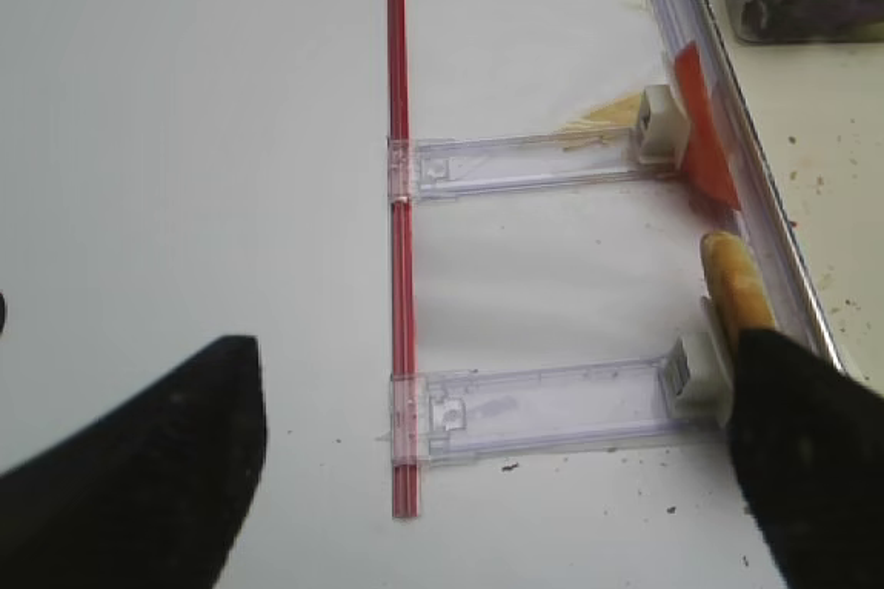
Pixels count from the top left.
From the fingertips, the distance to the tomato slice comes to 0.270 meters.
